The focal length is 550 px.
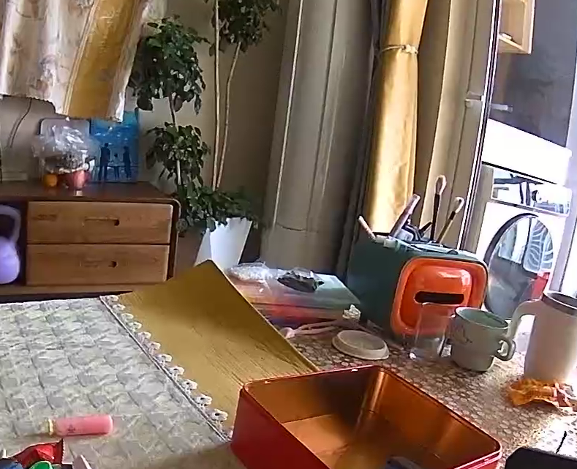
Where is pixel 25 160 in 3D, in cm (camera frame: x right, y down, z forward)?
(-98.4, -31.2, 191.2)

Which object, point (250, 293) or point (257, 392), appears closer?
point (257, 392)

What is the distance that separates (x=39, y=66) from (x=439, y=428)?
1.75 metres

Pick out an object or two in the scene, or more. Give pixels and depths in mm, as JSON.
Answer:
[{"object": "open red tin box", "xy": [362, 467], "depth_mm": 480}, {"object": "pink tube", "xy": [81, 425], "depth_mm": 445}]

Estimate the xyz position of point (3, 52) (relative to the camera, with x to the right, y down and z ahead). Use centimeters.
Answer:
(-94.3, -67.2, 164.2)

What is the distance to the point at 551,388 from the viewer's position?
0.70 meters

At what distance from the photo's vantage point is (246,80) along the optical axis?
81.36 inches

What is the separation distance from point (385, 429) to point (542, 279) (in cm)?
215.6

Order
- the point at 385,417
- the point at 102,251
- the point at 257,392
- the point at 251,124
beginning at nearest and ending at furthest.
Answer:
the point at 257,392 → the point at 385,417 → the point at 102,251 → the point at 251,124

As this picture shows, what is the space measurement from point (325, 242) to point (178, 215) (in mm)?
561

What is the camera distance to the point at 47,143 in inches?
66.61

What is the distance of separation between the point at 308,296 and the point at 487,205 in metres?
1.47

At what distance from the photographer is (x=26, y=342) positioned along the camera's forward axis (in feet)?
2.00

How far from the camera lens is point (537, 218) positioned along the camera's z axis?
2280 millimetres

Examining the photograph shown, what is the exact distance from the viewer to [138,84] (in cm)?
186.4

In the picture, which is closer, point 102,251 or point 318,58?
point 102,251

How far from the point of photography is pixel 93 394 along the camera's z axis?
52.7 centimetres

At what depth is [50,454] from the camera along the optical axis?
15.05 inches
